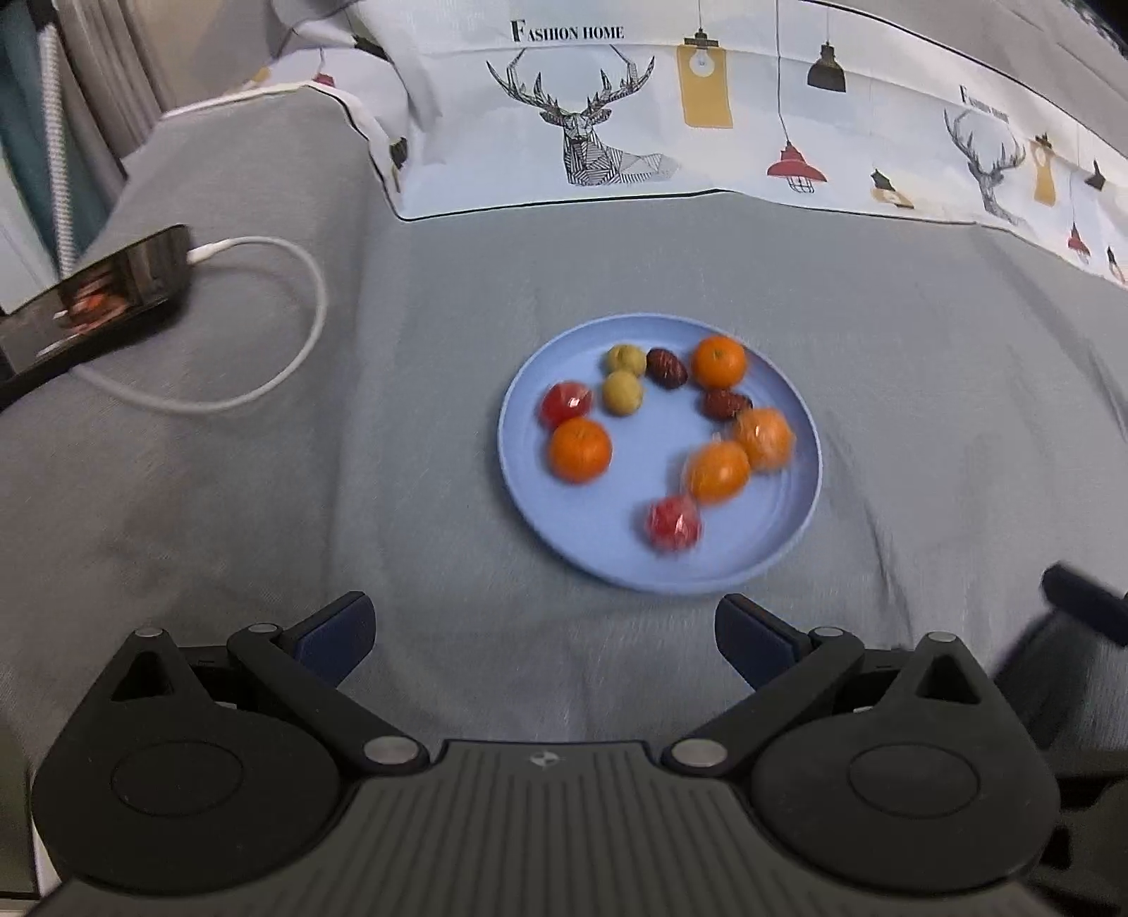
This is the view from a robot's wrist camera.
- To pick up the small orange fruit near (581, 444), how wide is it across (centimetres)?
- 4 cm
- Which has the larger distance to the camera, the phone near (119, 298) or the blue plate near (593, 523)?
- The blue plate
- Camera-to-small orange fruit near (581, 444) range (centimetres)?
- 29 cm
